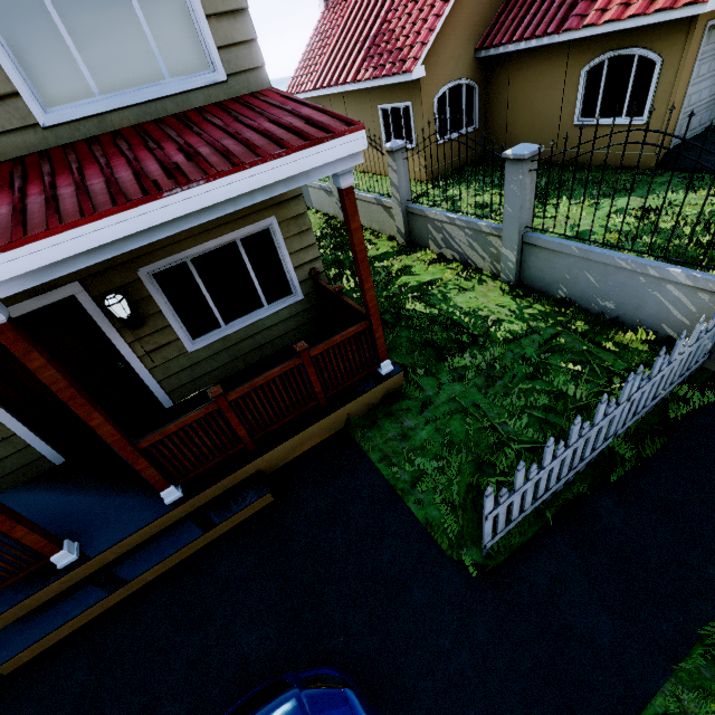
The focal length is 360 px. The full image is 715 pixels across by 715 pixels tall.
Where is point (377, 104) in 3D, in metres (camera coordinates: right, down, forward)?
(0.74, -9.59, 13.55)

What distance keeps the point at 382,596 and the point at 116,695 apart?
2.61 metres

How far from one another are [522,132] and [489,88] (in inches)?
78.1

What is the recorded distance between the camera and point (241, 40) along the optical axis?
413 centimetres

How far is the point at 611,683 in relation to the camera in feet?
9.08

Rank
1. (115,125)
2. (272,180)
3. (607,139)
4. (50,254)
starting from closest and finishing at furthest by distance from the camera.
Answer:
1. (50,254)
2. (272,180)
3. (115,125)
4. (607,139)

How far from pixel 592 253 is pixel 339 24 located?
17.0 m

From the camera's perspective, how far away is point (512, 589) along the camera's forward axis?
336 cm

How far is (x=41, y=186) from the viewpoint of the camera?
309 centimetres

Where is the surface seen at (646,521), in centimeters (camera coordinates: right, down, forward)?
(287, 163, 355)

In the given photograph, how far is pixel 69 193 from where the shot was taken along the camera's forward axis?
115 inches

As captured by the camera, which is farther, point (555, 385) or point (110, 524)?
point (555, 385)

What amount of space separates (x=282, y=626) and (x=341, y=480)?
5.13 feet

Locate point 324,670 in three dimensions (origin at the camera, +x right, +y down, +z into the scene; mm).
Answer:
(-249, 2364, 2697)

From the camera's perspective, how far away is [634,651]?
9.42ft

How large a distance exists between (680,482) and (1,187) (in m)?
7.15

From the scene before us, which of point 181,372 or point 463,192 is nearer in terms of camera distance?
point 181,372

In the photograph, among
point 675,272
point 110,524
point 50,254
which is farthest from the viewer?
point 675,272

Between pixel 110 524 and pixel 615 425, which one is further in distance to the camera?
pixel 110 524

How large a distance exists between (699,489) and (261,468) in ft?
16.0

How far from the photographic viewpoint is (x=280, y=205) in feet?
17.1

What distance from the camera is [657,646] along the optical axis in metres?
2.87

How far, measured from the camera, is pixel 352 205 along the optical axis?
3.80 m
